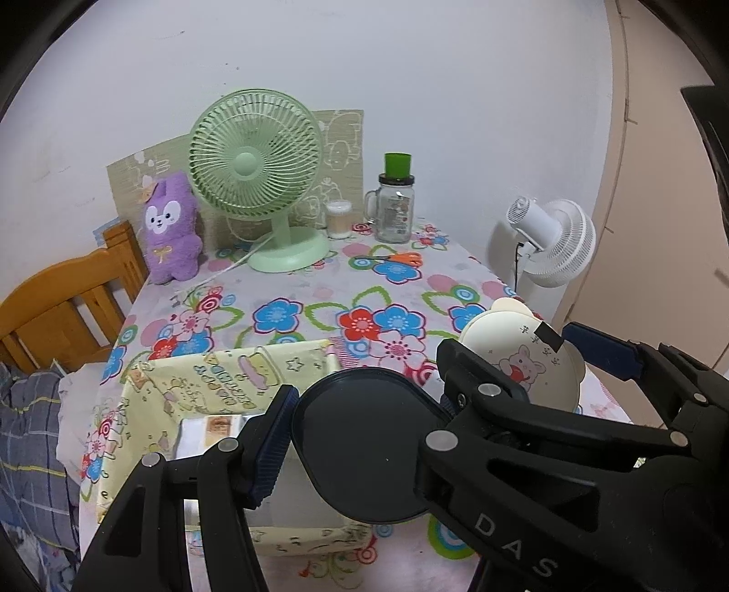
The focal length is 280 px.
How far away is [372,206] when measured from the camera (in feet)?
2.069

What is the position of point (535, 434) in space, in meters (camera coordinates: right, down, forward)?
(0.041, 0.028, 0.055)

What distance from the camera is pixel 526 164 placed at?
0.685 metres

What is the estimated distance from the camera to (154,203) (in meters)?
0.406

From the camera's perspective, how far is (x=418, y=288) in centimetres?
44.5

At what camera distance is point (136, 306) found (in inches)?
16.38

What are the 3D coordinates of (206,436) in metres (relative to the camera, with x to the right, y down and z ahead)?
(-0.152, 0.112, 0.216)

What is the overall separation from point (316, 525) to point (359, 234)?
1.828ft

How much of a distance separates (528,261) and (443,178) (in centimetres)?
35.0

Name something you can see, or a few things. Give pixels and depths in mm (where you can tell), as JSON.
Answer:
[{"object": "yellow fabric storage box", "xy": [219, 374], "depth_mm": 215}, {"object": "wooden chair", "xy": [59, 310]}, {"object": "green desk fan", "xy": [255, 182], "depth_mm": 341}, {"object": "dark round flat lid-like disc", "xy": [365, 446], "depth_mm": 100}, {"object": "white fan", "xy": [551, 242], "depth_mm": 650}]

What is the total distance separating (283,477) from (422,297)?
31.9 cm

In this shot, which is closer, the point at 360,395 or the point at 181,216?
the point at 360,395

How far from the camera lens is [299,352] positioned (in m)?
0.219

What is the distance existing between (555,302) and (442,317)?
3.952 ft

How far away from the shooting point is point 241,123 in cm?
28.3

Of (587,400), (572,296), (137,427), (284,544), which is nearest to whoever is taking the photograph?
(284,544)

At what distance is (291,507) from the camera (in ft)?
0.601
